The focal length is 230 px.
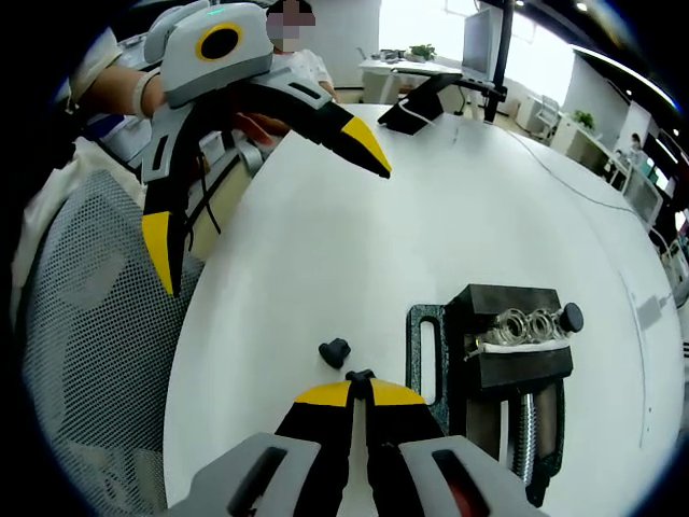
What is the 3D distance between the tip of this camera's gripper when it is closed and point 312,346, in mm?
41

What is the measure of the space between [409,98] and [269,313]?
35.6 cm

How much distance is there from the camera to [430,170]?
0.262 metres

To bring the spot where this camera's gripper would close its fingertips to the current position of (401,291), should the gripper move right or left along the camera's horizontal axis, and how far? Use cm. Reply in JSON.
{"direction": "right", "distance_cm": 3.0}

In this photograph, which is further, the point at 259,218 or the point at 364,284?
the point at 259,218

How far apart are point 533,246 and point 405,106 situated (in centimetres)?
27.5

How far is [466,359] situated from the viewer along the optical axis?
11.3 cm

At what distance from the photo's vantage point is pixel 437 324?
0.149 m

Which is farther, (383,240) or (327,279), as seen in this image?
(383,240)

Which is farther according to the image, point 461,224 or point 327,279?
point 461,224

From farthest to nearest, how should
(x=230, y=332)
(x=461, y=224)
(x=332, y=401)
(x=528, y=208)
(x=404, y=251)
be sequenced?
(x=528, y=208), (x=461, y=224), (x=404, y=251), (x=230, y=332), (x=332, y=401)

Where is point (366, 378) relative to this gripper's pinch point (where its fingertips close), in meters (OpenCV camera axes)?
(0.002, 0.002, 0.000)

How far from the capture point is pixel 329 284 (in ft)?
0.564

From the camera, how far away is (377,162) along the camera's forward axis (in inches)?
5.62

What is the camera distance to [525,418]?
0.081 meters

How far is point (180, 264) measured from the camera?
4.09 inches

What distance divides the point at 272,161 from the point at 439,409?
339 mm

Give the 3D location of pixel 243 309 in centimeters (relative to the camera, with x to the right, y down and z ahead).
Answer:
(-8.7, 2.9, 16.0)

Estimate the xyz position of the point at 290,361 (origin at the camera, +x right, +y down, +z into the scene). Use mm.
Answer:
(-44, 59, 140)

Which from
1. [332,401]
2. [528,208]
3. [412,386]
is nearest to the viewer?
[332,401]

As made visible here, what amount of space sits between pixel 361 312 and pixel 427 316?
0.155 feet

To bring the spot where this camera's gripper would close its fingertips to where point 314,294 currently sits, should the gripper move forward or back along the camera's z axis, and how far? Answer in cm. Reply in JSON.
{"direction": "forward", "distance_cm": 4.2}

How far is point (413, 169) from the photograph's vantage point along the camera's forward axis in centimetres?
26.1

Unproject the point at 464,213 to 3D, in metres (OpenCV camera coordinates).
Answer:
(0.115, -0.062, 0.218)

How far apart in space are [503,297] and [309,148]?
31.1cm

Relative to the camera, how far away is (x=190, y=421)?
0.107 metres

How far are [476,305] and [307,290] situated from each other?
11.8 centimetres
